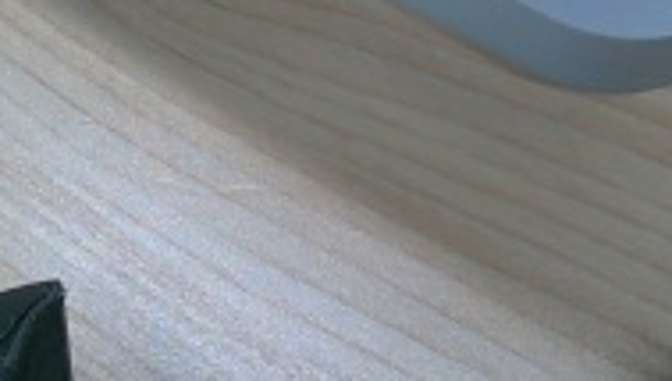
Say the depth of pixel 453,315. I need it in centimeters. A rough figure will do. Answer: 11
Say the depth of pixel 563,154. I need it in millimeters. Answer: 122
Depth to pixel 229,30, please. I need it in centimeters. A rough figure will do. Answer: 14
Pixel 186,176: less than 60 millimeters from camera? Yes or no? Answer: no
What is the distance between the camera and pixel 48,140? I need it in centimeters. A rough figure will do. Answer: 12
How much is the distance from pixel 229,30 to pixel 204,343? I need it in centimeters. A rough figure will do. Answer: 6
